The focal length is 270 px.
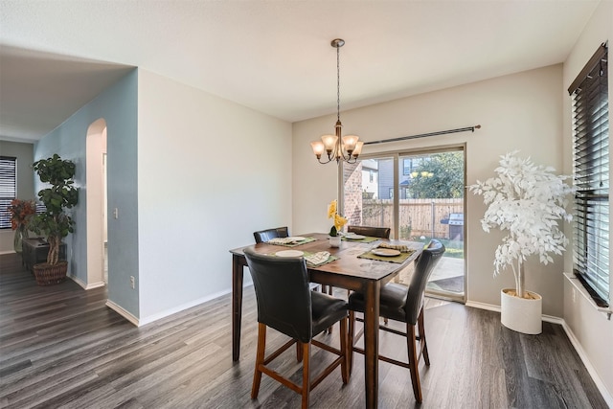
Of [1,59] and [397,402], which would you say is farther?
[1,59]

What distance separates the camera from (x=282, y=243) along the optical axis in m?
2.48

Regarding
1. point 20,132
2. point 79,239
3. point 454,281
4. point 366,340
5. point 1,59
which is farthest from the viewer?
point 20,132

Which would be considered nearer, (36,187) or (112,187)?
(112,187)

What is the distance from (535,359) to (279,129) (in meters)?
4.23

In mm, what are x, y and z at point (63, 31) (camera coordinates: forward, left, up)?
(2143, 1938, 1384)

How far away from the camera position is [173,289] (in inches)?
123

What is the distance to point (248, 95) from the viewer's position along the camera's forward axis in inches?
140

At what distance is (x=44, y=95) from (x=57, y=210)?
5.26 ft

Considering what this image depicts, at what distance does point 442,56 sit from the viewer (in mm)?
2605

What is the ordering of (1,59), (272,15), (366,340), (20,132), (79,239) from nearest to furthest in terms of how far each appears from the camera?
(366,340), (272,15), (1,59), (79,239), (20,132)

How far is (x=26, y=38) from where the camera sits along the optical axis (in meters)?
2.22

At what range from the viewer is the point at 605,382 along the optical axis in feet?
5.78

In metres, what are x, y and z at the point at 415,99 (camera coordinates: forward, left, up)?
(3.58, -1.45, 1.41)

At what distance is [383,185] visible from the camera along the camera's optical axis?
3.96 meters

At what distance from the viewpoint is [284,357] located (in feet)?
7.30

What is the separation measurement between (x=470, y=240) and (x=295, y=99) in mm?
2889

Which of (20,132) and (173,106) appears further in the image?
(20,132)

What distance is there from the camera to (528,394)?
5.90ft

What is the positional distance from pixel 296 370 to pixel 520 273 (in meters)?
2.34

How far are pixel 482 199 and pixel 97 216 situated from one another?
205 inches

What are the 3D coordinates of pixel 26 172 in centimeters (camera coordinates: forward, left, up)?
(623, 650, 73)

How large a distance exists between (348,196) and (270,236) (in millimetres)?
1834
